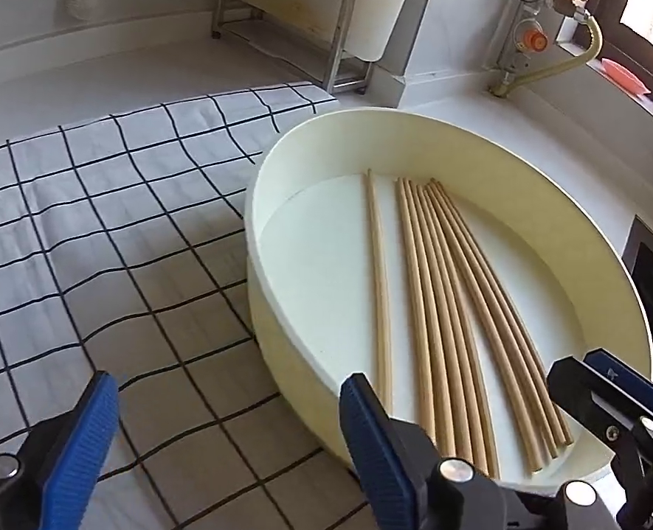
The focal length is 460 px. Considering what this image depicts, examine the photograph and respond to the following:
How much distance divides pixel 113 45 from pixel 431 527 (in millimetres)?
572

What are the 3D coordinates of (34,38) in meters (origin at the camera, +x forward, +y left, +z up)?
(0.382, 0.314, 0.262)

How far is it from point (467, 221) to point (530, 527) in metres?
0.31

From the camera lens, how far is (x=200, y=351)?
0.24 meters

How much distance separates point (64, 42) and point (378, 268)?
1.422ft

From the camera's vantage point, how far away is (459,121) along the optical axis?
1.844 ft

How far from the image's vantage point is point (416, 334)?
263 millimetres

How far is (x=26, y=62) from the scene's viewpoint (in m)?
0.39

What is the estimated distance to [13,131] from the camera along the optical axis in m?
0.33

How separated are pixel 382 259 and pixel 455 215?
0.309 ft

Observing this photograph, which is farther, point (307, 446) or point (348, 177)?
point (348, 177)

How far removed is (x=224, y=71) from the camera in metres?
0.49

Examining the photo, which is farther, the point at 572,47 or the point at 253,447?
the point at 572,47

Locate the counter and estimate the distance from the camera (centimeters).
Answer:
(98, 96), 39.5 centimeters

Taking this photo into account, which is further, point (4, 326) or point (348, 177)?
point (348, 177)

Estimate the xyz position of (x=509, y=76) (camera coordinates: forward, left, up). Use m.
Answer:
(0.650, -0.312, 0.299)

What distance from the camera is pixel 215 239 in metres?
0.30

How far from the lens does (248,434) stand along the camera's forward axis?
216 mm
